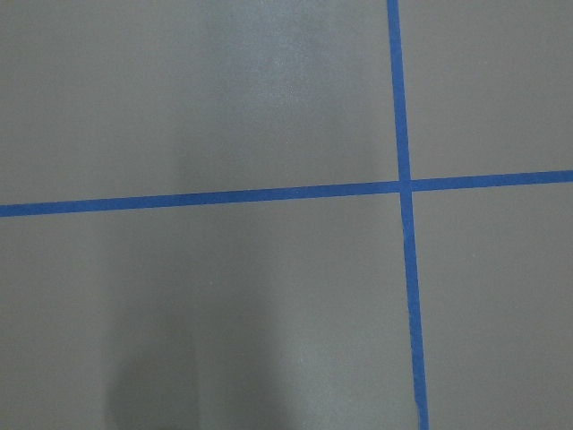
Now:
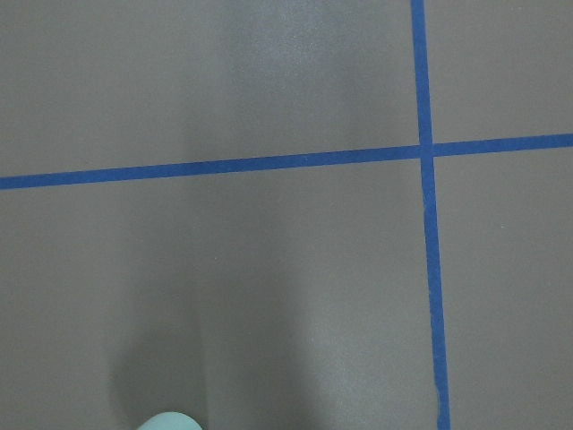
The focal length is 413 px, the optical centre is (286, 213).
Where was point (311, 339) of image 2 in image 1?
[300, 360]
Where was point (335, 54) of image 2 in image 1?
[323, 98]
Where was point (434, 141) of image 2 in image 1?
[412, 178]
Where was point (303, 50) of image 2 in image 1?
[295, 94]
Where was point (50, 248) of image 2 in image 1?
[52, 273]
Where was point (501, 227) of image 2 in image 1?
[473, 255]
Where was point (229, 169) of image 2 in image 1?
[226, 200]
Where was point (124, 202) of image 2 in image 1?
[125, 230]
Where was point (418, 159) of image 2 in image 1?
[398, 193]
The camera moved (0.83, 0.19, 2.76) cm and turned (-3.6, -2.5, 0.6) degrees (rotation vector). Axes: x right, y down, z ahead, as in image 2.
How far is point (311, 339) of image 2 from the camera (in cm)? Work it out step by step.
Match in image 1: (300, 360)
Lens distortion: small
Corrected for the turn = (300, 360) rotated by (3.6, 2.5, -0.6) degrees = (319, 331)
Disparity in x = 319 - 311 = 8 px, too small to triangulate
Depth by eye: about 32.3 cm
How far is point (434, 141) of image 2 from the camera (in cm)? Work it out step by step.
Match in image 1: (412, 178)
Lens distortion: small
Corrected for the turn = (412, 178) rotated by (3.6, 2.5, -0.6) degrees = (432, 150)
Disparity in y = 150 - 141 = 9 px, too small to triangulate
Depth by eye: about 31.8 cm
